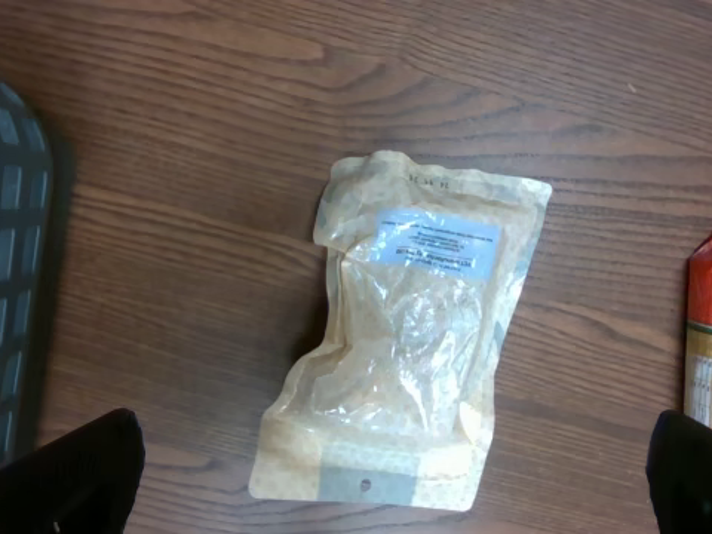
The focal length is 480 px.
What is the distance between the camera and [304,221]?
0.320 metres

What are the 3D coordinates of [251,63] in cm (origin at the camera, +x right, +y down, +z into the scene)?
(-6.6, -12.9, 31.0)

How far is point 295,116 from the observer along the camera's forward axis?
31.3cm

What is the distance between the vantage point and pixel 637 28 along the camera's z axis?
11.67 inches

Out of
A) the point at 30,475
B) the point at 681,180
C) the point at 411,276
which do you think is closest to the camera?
the point at 30,475

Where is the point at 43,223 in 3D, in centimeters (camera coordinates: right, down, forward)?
(-17.8, -2.5, 28.6)

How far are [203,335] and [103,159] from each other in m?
0.132

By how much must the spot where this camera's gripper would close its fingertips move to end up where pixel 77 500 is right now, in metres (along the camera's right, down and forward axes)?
(-0.051, 0.004, -0.014)

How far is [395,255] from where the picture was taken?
0.287m

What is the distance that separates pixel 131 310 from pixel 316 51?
8.27 inches

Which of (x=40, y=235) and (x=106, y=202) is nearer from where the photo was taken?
(x=40, y=235)

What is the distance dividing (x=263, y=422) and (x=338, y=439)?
47 mm

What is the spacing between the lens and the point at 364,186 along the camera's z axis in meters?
0.310

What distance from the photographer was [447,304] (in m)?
0.287

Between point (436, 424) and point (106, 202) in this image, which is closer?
point (436, 424)

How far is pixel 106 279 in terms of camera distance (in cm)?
33.1

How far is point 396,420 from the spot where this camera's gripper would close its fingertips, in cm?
20.9

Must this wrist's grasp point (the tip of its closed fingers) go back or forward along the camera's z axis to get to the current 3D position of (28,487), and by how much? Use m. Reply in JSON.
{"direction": "back", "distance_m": 0.024}

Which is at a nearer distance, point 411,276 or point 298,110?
point 411,276

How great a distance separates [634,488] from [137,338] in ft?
1.199

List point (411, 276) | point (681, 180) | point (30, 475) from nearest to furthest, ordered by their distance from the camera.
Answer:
point (30, 475)
point (411, 276)
point (681, 180)

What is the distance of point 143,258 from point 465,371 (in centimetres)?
22.2

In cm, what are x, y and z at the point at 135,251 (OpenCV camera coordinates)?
(-14.5, -1.0, 32.8)

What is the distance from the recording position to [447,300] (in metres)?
0.286

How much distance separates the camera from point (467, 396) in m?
0.307

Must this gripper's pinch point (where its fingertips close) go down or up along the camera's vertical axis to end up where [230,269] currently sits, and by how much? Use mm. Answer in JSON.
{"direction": "up", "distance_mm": 33}

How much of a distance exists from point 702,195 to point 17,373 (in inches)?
17.50
